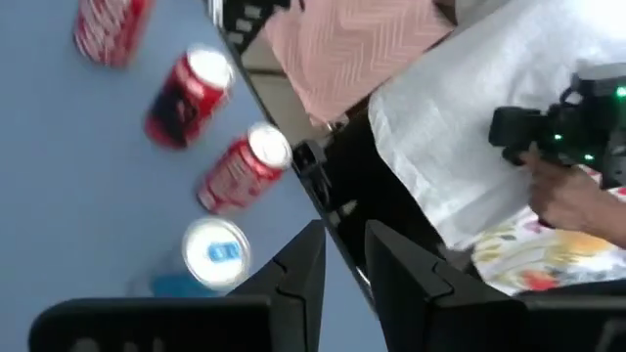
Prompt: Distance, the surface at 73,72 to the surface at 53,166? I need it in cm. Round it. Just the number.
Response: 13

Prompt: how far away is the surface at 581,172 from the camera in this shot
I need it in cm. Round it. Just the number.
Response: 38

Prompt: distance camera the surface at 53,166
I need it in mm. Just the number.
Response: 322

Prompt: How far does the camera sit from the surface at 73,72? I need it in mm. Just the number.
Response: 383

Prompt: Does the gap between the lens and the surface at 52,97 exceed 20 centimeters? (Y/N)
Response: Y

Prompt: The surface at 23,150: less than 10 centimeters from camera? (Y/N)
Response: N

